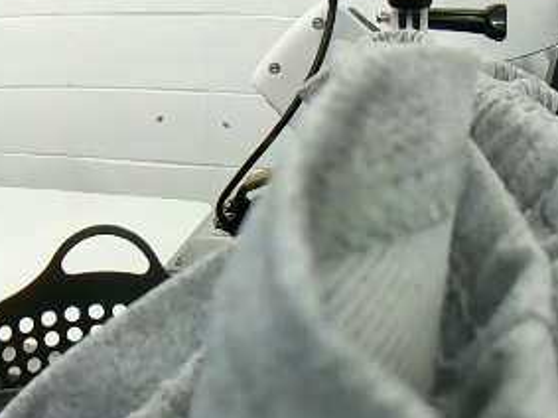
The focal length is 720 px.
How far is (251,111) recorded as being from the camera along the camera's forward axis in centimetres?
171.0

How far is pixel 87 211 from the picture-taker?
4.320 feet

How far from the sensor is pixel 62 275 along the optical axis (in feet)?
2.030

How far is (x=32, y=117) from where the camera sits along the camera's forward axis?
1791 millimetres

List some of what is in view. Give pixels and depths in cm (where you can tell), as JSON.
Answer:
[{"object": "basket", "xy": [50, 314], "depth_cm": 62.2}, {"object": "grey cloth", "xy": [454, 405]}]

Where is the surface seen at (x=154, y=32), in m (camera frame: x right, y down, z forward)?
(-0.298, -0.435, 1.692)

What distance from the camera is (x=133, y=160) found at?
1785mm

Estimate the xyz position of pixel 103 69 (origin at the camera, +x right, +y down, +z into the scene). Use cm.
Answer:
(-43.4, -35.4, 173.1)

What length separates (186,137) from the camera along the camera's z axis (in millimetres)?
1749

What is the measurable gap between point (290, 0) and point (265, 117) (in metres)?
0.286

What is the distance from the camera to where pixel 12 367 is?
1.887ft

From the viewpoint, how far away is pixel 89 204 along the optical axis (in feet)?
4.463

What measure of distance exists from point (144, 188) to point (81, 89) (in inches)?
11.87
